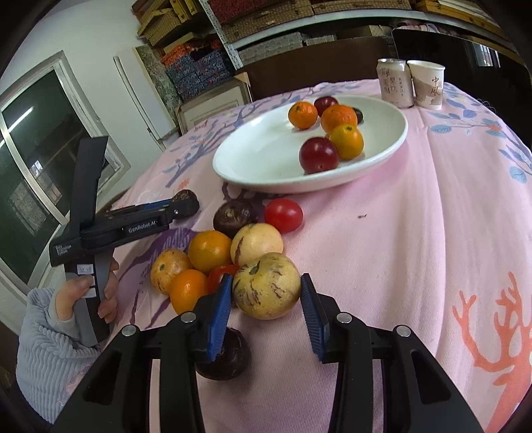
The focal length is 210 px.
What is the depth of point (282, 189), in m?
0.17
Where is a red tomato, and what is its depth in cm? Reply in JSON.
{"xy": [283, 214], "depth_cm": 16.0}
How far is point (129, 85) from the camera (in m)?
0.93
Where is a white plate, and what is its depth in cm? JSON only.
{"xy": [259, 157], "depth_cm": 27.4}
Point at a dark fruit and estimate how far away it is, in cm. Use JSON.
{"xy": [233, 360], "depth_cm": 10.1}
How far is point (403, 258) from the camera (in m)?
0.12
